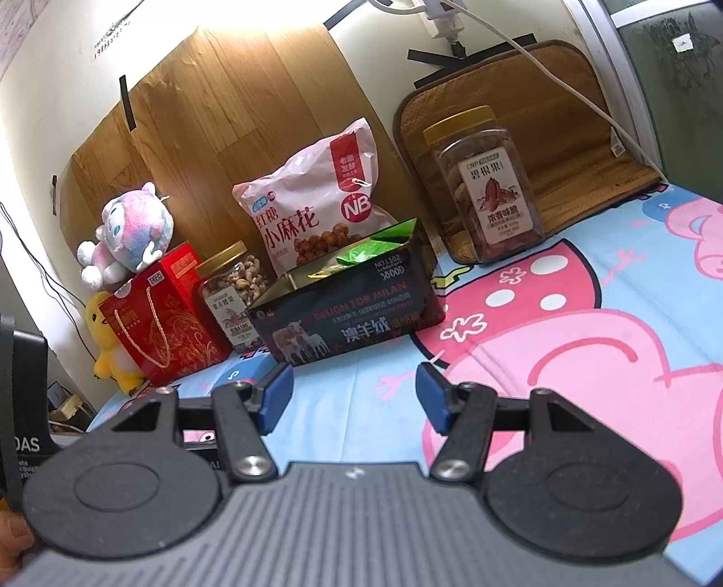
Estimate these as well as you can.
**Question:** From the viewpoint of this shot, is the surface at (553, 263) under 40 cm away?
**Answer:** Yes.

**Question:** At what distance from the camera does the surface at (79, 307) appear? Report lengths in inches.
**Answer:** It's 28.1 in away.

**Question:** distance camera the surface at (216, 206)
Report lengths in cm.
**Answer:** I'd say 55.8 cm.

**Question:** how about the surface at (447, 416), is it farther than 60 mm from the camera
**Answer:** Yes.

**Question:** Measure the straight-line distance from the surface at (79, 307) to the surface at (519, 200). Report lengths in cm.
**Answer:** approx 104.0 cm

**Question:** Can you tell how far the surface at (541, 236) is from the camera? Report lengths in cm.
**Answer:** Close to 34.4 cm.

